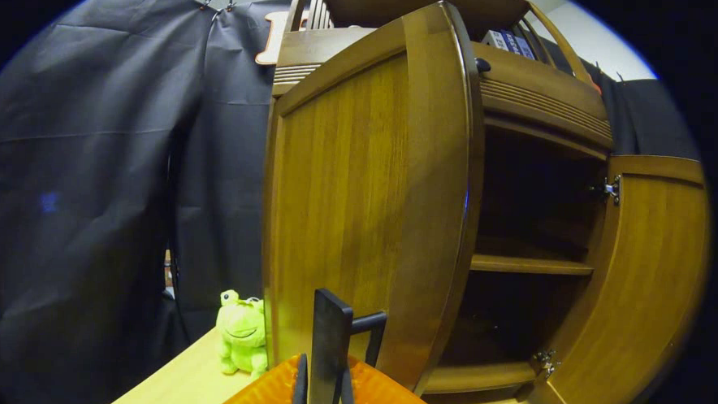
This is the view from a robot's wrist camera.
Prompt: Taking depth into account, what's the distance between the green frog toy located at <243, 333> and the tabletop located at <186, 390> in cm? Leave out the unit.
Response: 20.7

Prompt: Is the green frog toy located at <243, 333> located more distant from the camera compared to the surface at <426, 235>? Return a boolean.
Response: true

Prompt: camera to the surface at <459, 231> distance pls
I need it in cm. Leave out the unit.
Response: 11.3

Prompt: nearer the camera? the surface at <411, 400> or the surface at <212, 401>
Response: surface at <411, 400>

